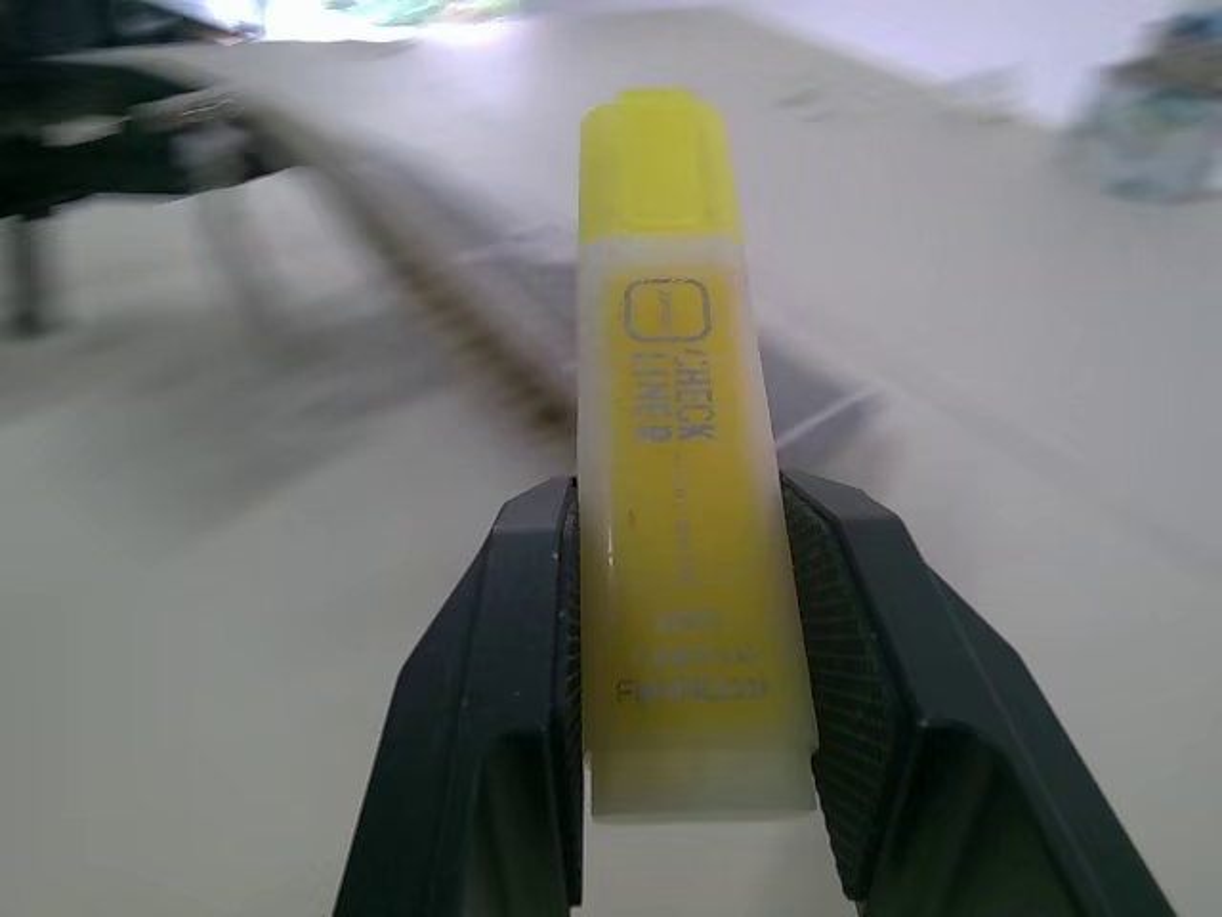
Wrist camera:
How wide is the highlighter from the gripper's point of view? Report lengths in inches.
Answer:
0.9in.
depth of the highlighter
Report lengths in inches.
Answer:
3.6in.
